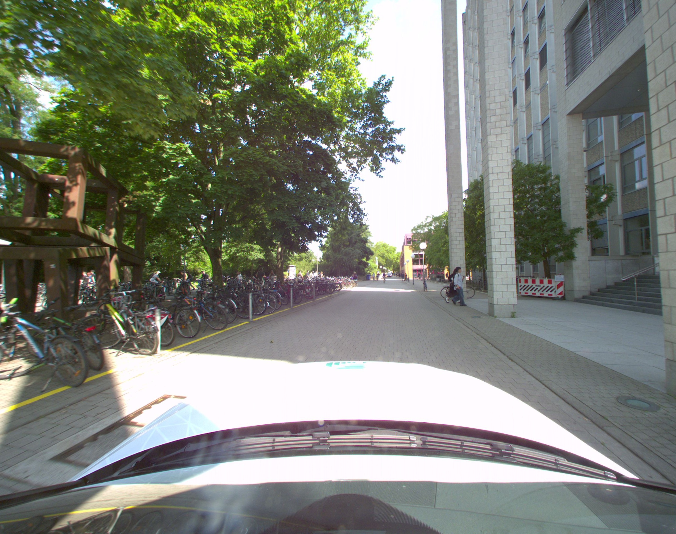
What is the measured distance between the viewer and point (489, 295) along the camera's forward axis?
810cm

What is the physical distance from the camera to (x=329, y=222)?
18.3m

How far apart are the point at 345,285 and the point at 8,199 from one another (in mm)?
27576

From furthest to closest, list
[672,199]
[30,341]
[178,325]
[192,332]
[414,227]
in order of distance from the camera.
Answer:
[414,227] > [192,332] > [178,325] > [30,341] > [672,199]

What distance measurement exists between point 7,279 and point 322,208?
30.2ft

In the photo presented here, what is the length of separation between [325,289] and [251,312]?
909 cm

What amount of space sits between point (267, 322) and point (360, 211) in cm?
1104

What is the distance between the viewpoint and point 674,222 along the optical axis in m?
2.72

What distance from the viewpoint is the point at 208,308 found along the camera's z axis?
20.6ft

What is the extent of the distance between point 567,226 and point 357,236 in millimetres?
42183

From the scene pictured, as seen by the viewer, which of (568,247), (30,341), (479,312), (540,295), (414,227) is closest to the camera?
(30,341)

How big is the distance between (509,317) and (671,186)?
17.9 feet

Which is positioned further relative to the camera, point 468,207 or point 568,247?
point 468,207

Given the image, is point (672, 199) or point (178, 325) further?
point (178, 325)

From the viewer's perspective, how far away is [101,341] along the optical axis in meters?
3.75

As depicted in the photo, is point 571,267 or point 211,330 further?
point 571,267

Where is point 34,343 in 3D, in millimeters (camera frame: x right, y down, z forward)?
(-4252, 1062, 3492)

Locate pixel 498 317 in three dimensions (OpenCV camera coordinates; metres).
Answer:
(4.69, 1.54, 7.64)

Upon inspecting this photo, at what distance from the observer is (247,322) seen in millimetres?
7210

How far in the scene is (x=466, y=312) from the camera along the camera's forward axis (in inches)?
353

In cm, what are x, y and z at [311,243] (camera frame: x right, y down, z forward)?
(-155, -108, 1266)

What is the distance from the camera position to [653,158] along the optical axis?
9.61 feet

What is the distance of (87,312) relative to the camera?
7.85m
